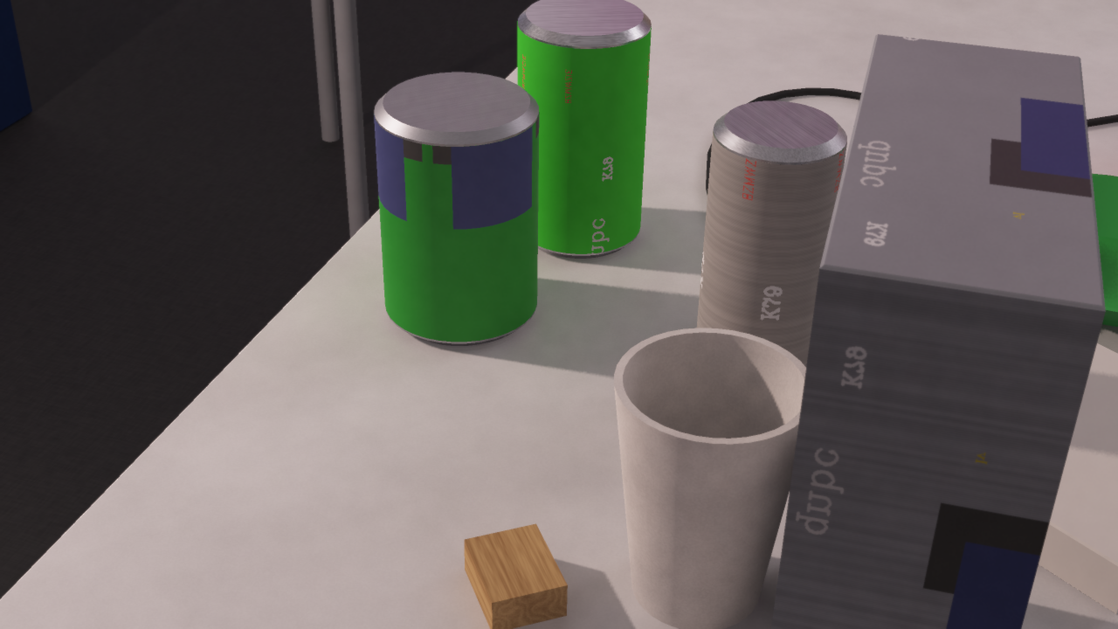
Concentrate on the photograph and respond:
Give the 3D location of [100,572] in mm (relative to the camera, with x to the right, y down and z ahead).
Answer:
(-172, 97, 528)

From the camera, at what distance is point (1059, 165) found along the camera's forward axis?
0.354m

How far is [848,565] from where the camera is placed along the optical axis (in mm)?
350

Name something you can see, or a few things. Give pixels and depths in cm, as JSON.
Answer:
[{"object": "can", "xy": [587, 120], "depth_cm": 68.7}, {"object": "cup", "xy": [705, 484], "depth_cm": 46.1}]

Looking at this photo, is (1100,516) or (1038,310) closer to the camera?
(1038,310)

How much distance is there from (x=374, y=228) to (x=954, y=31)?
49.4cm

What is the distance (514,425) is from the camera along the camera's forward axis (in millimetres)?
610

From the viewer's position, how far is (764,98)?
90.2 centimetres

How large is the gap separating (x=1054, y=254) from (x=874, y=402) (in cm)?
5.2

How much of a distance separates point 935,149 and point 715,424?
0.184 meters

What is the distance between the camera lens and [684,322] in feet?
2.239

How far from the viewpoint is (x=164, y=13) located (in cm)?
274.5

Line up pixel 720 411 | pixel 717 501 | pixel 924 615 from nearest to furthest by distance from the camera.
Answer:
1. pixel 924 615
2. pixel 717 501
3. pixel 720 411

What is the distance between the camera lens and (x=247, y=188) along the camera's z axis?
2128 millimetres

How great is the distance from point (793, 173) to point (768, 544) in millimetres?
144

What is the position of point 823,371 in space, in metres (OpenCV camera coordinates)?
(0.061, 0.013, 0.323)

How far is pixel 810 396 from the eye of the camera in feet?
1.075

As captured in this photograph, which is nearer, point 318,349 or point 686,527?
point 686,527
